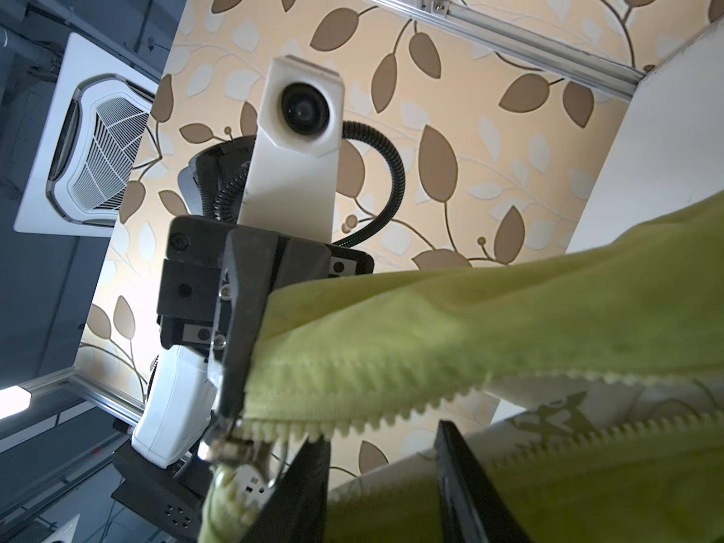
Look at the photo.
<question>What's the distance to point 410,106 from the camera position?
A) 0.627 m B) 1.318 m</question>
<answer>A) 0.627 m</answer>
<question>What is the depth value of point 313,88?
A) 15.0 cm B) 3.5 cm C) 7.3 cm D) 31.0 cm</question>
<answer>A) 15.0 cm</answer>
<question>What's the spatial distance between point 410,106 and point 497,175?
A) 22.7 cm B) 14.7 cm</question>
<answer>A) 22.7 cm</answer>
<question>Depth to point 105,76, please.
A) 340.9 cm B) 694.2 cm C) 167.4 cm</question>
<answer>C) 167.4 cm</answer>
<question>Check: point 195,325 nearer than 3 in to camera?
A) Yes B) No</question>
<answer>B) No</answer>
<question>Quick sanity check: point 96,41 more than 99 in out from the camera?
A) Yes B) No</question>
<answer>B) No</answer>
